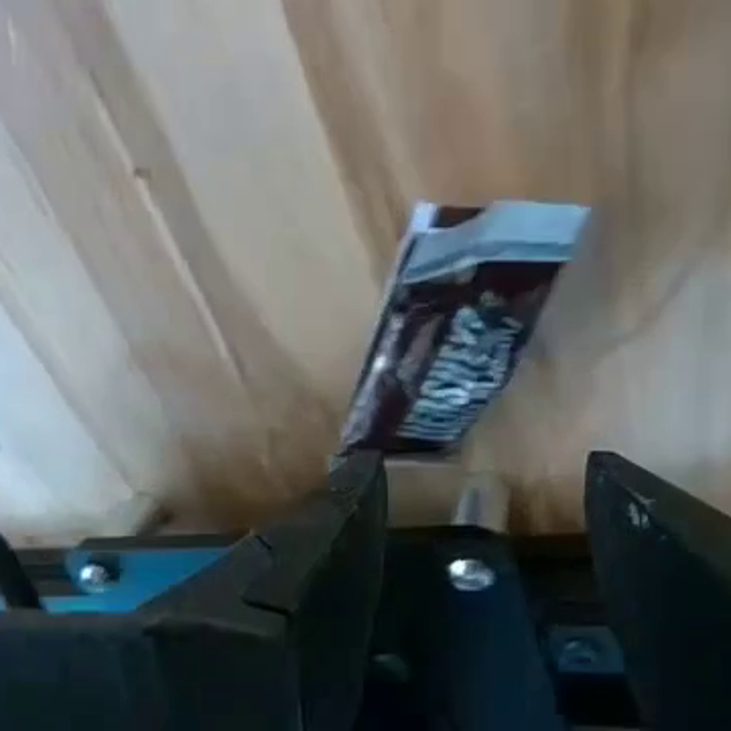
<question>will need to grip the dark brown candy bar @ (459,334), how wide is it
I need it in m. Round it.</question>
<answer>0.03 m.</answer>
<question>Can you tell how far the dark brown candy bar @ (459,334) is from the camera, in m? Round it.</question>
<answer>0.12 m.</answer>
